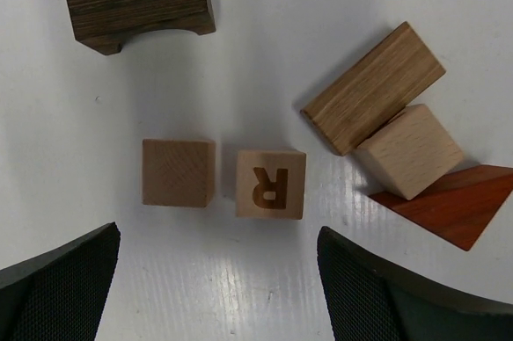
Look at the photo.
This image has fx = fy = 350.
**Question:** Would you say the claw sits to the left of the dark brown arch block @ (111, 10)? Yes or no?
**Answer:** no

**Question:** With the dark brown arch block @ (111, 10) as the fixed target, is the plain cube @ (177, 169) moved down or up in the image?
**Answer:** up

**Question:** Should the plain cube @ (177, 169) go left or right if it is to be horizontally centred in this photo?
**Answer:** right

